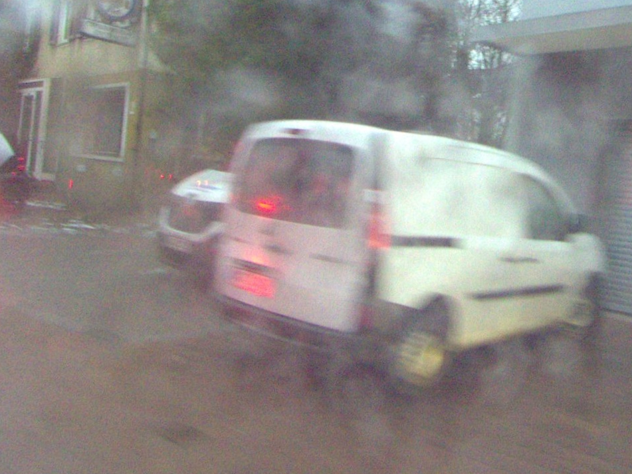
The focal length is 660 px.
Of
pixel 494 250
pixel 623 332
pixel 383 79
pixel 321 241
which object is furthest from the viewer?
pixel 383 79

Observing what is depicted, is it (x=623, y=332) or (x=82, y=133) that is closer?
(x=623, y=332)

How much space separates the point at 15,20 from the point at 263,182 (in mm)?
16669

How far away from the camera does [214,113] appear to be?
47.0 ft

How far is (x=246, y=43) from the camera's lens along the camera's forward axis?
14458mm

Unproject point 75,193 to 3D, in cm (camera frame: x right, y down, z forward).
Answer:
(-546, -99, 1652)

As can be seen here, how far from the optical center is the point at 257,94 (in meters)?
14.6

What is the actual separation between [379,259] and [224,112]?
35.9 ft

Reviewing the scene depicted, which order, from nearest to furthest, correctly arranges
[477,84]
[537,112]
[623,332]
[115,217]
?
[623,332] < [537,112] < [115,217] < [477,84]

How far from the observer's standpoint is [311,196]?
4424mm

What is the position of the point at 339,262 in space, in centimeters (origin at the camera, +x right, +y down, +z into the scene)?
(16, 15, 424)

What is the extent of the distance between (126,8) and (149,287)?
26.5 feet

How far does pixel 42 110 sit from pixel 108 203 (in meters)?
4.20

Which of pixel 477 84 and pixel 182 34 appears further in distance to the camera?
pixel 477 84

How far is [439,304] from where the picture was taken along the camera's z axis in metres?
4.56

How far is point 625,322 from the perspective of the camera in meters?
7.22

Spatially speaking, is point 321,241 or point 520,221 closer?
point 321,241

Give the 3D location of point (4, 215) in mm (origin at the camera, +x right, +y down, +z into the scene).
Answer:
(-5472, -391, 13018)

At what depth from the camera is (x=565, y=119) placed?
7856 mm

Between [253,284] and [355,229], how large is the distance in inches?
40.0

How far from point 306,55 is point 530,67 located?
826 cm

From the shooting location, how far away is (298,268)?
4474mm

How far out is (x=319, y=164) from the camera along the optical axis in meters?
4.48
